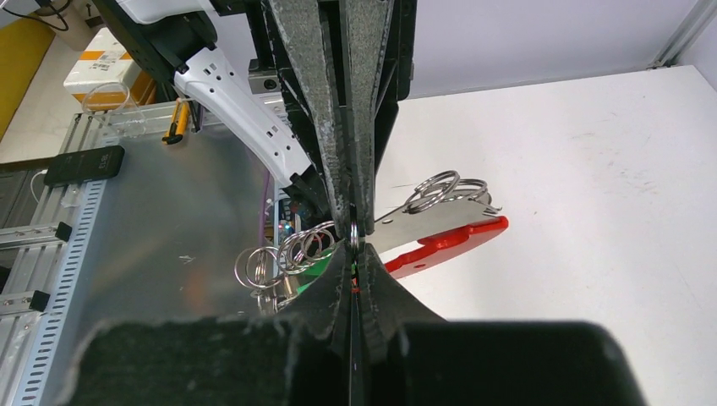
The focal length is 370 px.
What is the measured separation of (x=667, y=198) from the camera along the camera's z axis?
1.965 feet

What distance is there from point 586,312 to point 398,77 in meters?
0.51

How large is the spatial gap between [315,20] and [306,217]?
495 mm

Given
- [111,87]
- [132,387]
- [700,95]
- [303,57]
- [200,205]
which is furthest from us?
[111,87]

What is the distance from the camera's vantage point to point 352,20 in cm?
12.0

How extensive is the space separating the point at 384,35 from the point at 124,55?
1.27 m

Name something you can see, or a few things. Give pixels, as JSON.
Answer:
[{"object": "green tag", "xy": [320, 271]}]

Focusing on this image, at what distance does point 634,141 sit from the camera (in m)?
0.66

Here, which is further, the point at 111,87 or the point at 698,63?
the point at 111,87

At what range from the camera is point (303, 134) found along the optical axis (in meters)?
0.17

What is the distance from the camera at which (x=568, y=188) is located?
62.0 cm

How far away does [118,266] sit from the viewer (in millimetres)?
610

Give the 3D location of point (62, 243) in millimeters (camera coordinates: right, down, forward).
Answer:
(-524, 66, 638)

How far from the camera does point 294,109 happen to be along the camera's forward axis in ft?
0.56

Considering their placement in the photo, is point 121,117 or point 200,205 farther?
point 121,117

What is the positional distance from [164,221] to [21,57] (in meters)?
2.15

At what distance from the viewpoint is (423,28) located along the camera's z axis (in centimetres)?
67.8

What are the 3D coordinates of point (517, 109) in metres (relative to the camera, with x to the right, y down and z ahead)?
(0.312, -0.190, 0.714)
